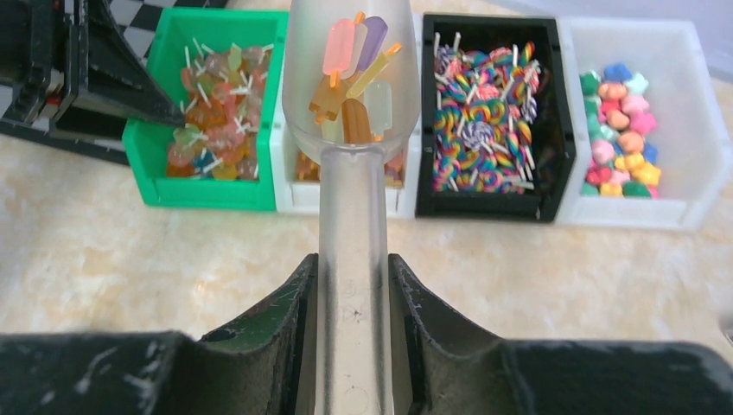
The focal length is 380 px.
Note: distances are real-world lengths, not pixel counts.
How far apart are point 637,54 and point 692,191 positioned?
0.471 feet

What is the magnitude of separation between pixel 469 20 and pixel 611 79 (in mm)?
162

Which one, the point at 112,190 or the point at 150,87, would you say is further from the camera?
the point at 112,190

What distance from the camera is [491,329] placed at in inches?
12.65

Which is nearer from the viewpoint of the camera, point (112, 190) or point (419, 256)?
point (419, 256)

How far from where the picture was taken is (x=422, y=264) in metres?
0.342

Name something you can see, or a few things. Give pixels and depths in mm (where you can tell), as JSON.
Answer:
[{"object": "white bin", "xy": [289, 194], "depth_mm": 320}, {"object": "green bin", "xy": [207, 194], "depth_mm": 328}, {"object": "candies", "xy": [341, 47], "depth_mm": 141}, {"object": "black bin", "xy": [496, 208], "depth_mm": 323}, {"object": "clear scoop", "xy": [350, 191]}]

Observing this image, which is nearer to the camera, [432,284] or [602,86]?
[432,284]

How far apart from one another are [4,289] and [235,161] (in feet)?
0.797

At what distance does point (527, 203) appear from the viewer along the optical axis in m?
0.318

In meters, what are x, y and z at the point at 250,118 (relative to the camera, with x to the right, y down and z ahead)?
(-0.109, -0.086, 0.349)

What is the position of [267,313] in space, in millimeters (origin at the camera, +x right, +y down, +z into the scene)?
(-23, 24, 86)

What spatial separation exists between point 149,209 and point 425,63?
296 mm

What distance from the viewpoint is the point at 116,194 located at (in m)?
0.371

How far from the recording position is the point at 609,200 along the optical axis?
314 mm

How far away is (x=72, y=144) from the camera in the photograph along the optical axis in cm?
36.6

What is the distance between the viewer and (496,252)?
0.344 meters

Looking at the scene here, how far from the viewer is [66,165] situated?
0.383 meters
